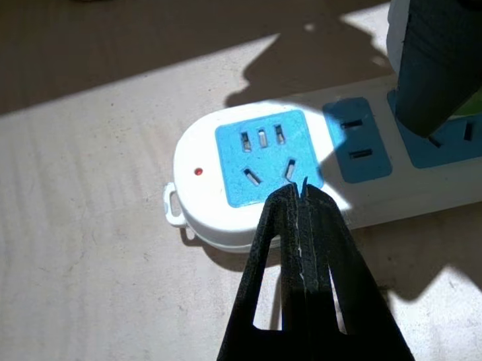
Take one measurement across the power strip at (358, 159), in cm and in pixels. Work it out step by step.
True size ≈ 5.3 cm
Edge pixels: (343, 86), (373, 224)
Size in pixels = sqrt((373 - 343)^2 + (224 - 86)^2) = 141 px
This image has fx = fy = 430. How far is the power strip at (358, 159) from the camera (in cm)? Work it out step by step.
Distance from the camera = focal length * true size / size in pixels = 430 * 5.3 / 141 = 16.2 cm
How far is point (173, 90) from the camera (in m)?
0.235
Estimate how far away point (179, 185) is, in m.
0.158
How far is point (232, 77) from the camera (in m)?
0.232
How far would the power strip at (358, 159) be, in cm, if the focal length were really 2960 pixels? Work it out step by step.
Distance from the camera = focal length * true size / size in pixels = 2960 * 5.3 / 141 = 111.3 cm
